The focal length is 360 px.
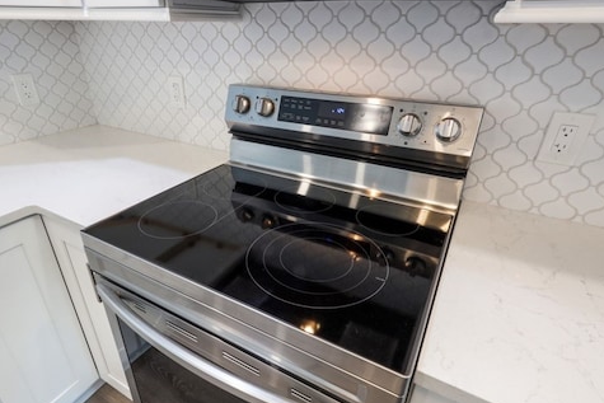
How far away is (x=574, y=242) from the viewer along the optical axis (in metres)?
0.86

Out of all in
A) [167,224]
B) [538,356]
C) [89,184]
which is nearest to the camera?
[538,356]

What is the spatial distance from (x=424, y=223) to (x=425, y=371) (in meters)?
0.42

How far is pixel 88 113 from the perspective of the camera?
1634 mm

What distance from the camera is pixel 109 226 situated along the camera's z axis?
82 cm

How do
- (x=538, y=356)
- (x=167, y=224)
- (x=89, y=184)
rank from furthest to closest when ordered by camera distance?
1. (x=89, y=184)
2. (x=167, y=224)
3. (x=538, y=356)

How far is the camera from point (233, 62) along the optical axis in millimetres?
1186

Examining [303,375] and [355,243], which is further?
[355,243]

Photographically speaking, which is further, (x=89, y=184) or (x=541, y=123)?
(x=89, y=184)

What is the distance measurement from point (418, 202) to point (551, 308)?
1.19 feet

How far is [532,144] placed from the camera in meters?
0.90

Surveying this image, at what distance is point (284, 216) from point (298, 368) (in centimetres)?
39

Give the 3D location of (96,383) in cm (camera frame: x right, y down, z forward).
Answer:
(-82, 72, 138)

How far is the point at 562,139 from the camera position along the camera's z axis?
0.86 m

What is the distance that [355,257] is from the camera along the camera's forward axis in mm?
751

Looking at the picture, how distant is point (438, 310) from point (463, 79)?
58 centimetres

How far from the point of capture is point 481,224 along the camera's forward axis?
0.92 m

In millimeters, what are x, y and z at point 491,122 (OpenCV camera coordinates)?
(460, -191, 922)

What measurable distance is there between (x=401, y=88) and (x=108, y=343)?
119 cm

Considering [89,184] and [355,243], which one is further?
[89,184]

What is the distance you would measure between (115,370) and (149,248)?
2.52ft

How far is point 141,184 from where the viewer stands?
1077mm

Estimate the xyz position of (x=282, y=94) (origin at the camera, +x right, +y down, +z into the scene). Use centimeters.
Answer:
(-6, -30, 103)
